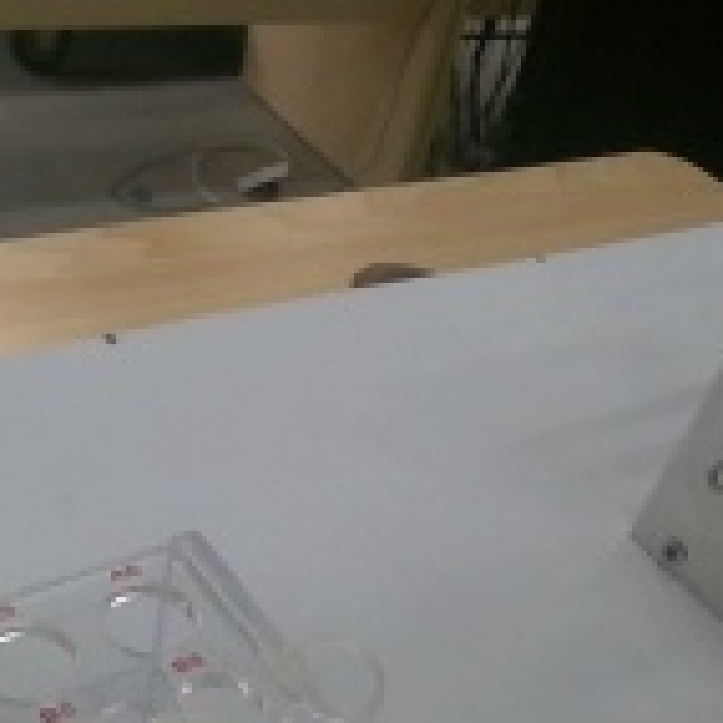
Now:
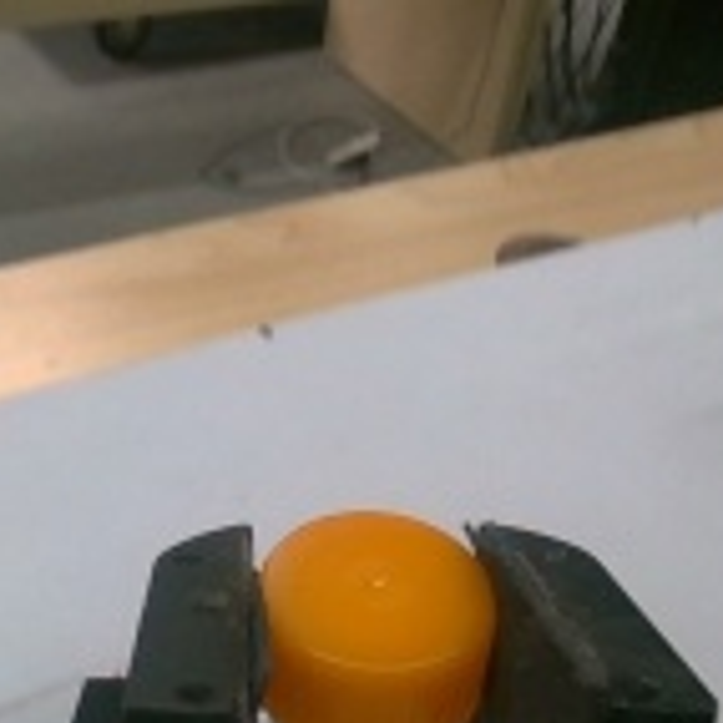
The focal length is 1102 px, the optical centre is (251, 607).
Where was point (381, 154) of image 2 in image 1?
[290, 183]
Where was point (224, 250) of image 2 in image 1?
[86, 259]
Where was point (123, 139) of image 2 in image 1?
[36, 151]
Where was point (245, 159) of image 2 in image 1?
[157, 179]
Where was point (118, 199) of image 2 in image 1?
[27, 210]
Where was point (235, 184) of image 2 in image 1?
[145, 204]
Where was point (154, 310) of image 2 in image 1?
[8, 313]
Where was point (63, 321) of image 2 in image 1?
out of view
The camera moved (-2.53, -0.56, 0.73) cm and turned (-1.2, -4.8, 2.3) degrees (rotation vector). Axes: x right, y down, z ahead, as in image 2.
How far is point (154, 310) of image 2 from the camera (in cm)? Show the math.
Same point in image 1: (8, 313)
Lens distortion: small
With the camera's turn undone = (8, 313) rotated by (1.2, 4.8, -2.3) degrees = (90, 301)
Shift in x = 90 - 154 = -64 px
Pixels from centre = 90 - 251 = -161 px
Depth = (focal length * move right - pixels from centre * move ahead) / shift = (1102 * (-2.53) - (-161) * 0.73) / (-64) = (-2788.06 - (-117.53)) / (-64) = -2670.53 / (-64) = 41.7 cm
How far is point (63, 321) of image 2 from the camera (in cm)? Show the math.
Same point in image 1: out of view, so can't triangulate
Depth by eye: about 40.4 cm
